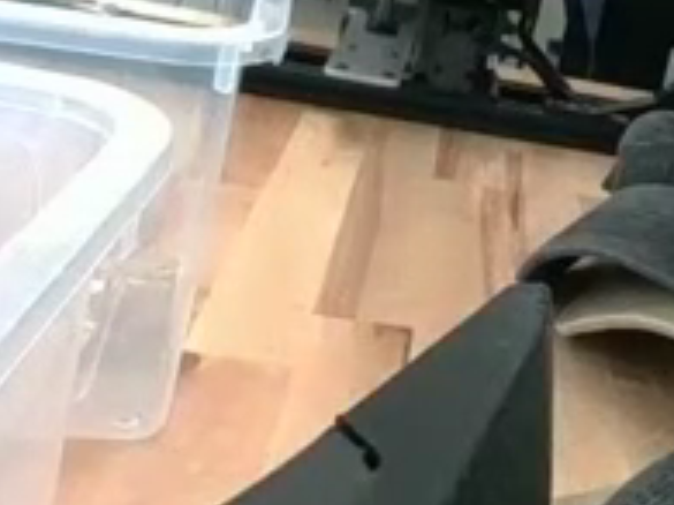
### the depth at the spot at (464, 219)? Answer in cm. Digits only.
60.0

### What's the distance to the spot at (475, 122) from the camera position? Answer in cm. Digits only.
72.7

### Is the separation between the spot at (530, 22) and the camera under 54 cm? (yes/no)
No.

